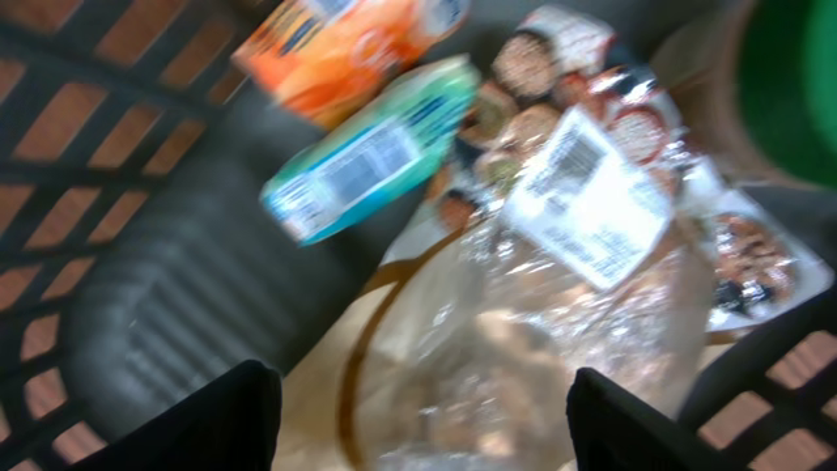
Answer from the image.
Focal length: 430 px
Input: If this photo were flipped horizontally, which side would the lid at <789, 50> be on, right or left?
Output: Left
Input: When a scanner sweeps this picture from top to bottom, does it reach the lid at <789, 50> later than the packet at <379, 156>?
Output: No
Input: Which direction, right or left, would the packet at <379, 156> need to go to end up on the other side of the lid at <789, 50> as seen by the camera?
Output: Right
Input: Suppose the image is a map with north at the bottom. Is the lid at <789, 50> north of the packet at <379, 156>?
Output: No
